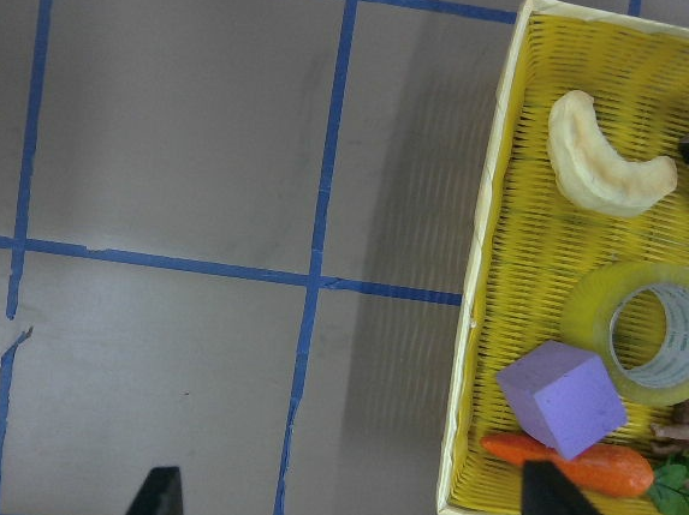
1. How far into the scene is the tray at (474,322), counting from the camera?
41.4 cm.
2. left or right of the gripper, the tray at (474,322)?
Right.
